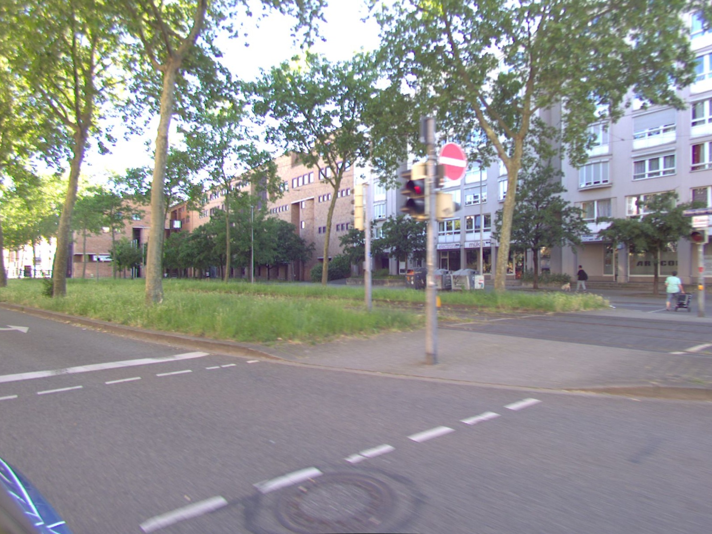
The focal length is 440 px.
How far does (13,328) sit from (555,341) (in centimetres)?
1390

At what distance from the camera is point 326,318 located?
31.1 feet

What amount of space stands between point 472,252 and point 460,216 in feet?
14.0

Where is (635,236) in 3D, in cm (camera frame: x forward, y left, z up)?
(2354, -1514, 159)

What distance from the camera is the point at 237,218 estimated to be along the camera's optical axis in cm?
5218

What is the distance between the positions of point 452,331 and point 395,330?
49.8 inches

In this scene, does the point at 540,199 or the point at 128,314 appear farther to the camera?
the point at 540,199

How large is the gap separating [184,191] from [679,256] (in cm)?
3751

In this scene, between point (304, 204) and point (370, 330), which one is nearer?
point (370, 330)

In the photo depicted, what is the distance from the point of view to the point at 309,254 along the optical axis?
198ft

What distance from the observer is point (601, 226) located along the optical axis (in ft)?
104

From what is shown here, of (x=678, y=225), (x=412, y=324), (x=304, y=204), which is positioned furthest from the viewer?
(x=304, y=204)

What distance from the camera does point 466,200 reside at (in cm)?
4225

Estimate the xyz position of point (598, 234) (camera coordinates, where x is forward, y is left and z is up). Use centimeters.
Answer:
(3175, -1773, 230)

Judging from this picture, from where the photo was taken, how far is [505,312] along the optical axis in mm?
14423

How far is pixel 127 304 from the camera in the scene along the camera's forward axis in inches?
533

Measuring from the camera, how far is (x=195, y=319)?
1032cm

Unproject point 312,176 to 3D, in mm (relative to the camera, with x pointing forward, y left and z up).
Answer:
(68285, 6657, 13396)

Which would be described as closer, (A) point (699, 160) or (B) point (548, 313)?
(B) point (548, 313)

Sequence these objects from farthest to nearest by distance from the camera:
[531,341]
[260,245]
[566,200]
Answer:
[260,245] → [566,200] → [531,341]

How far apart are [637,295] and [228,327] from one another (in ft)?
82.4

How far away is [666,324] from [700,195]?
21.3m

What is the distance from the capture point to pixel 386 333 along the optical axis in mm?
9543
